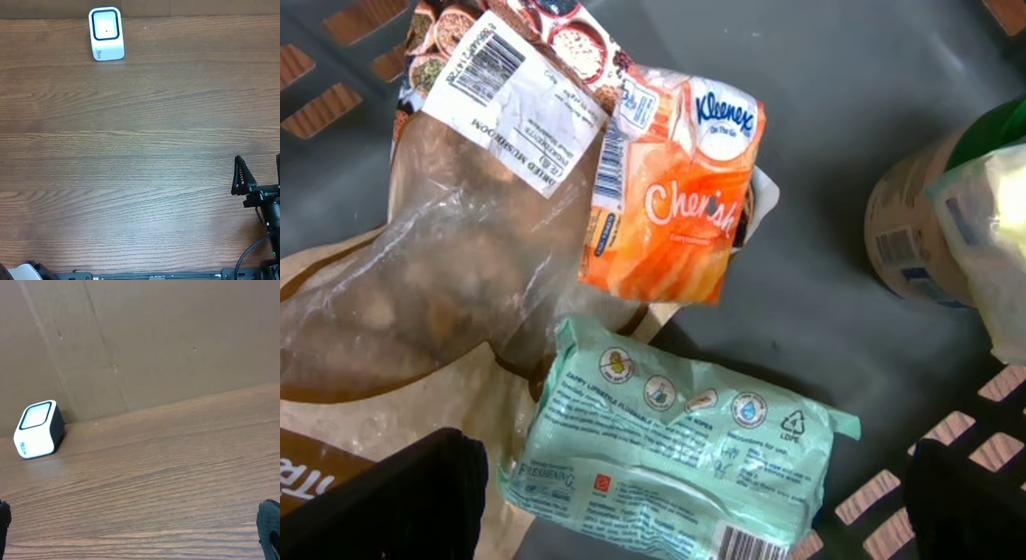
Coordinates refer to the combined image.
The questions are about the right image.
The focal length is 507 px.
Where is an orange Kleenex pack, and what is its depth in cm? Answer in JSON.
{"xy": [675, 197], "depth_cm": 16.0}
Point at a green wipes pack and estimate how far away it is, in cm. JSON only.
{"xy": [675, 444], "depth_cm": 17.9}
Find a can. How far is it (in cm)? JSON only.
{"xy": [906, 234], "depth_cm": 17.4}
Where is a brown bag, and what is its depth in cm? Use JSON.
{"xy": [425, 296], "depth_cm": 17.8}
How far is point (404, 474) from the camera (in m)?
0.074
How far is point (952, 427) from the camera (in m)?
0.192
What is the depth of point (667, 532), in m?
0.176
